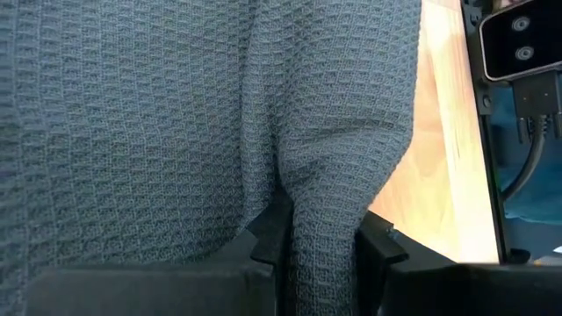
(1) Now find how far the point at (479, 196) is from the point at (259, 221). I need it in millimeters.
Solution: 169mm.
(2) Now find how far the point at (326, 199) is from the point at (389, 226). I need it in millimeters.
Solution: 18mm.
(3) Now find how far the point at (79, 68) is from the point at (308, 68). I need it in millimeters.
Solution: 70mm.
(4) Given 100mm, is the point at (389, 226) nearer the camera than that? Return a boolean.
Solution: True
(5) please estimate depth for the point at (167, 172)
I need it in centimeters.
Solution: 9.8cm.
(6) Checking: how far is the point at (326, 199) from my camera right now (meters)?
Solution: 0.081m.
